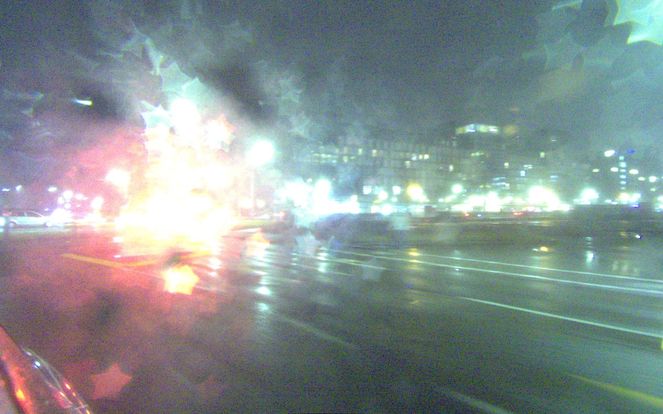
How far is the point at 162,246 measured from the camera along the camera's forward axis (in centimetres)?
1094

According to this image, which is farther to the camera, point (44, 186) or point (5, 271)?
point (44, 186)

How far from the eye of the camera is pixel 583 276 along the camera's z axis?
8.25m

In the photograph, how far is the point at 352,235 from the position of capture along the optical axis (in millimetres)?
17127

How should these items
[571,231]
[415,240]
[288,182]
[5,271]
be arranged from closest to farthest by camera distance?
1. [5,271]
2. [415,240]
3. [288,182]
4. [571,231]

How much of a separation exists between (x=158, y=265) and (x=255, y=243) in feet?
23.6

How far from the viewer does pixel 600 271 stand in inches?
346

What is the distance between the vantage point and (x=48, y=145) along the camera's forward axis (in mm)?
11404

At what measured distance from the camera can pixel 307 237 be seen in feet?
61.3

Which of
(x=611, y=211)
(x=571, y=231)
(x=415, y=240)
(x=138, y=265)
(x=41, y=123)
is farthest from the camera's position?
(x=611, y=211)

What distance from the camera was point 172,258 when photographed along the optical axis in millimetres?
11160

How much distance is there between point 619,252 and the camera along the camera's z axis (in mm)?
14091

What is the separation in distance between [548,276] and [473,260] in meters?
3.02

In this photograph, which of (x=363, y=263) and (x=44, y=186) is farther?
(x=44, y=186)

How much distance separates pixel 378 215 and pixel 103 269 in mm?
36408

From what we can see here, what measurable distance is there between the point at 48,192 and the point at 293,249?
28.5 feet

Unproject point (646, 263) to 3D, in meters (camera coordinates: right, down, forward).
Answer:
(9.99, 1.75, 10.75)

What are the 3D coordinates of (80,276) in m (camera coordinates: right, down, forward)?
(-5.62, 1.57, 7.86)

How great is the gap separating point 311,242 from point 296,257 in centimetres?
523

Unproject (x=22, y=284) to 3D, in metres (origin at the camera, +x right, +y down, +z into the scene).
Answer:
(-6.30, 1.58, 7.13)

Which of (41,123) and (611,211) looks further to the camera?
(611,211)

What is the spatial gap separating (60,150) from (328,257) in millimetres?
9817

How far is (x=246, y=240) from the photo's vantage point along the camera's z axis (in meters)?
18.5
